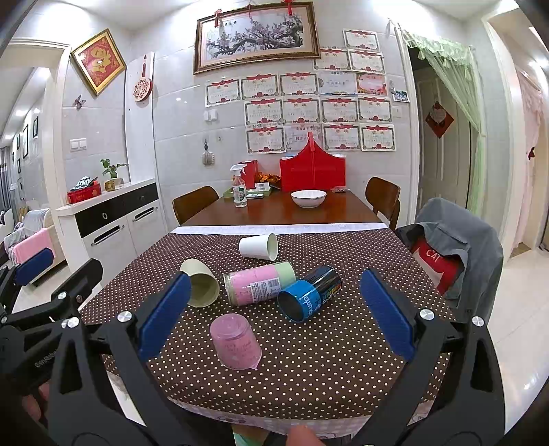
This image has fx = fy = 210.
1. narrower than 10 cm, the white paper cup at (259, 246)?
yes
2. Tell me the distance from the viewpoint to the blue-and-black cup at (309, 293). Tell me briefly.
Its depth is about 32.7 cm.
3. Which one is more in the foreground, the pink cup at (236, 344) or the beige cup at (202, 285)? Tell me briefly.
I'd say the pink cup.
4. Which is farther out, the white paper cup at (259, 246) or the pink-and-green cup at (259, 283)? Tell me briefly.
Farther: the white paper cup
